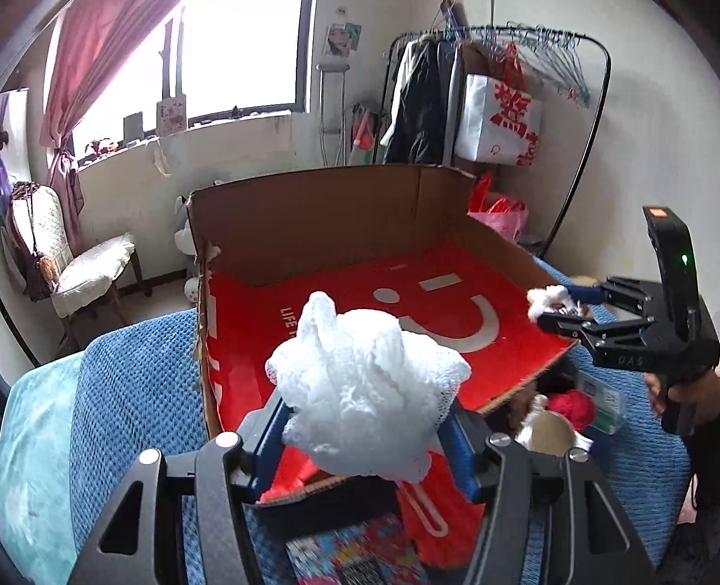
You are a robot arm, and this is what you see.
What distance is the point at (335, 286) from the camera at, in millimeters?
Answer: 354 mm
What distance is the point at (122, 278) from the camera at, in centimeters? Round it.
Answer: 141 cm
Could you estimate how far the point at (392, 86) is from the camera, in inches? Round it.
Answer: 51 in
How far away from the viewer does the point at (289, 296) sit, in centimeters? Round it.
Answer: 33 cm
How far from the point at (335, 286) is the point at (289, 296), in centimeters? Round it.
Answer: 6 cm
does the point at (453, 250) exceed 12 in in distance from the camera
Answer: yes
